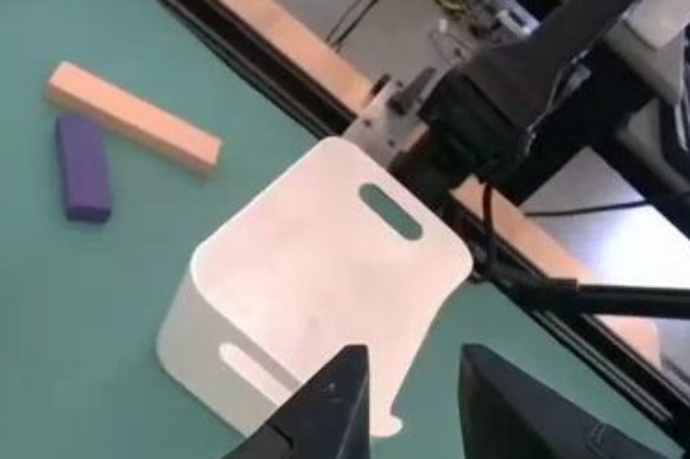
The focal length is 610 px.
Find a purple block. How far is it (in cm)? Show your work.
Pixel: (81, 135)
Edges: (60, 171), (106, 166)
Size in the image = √((106 − 60)² + (171 − 166)²) = 46 px
Actual size ≈ 2.7 cm
Distance = focal length × actual size / size in the image = 610 × 2.7 / 46 = 35.8 cm
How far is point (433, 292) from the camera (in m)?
0.44
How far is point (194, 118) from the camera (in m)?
0.46
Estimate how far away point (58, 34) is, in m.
0.43
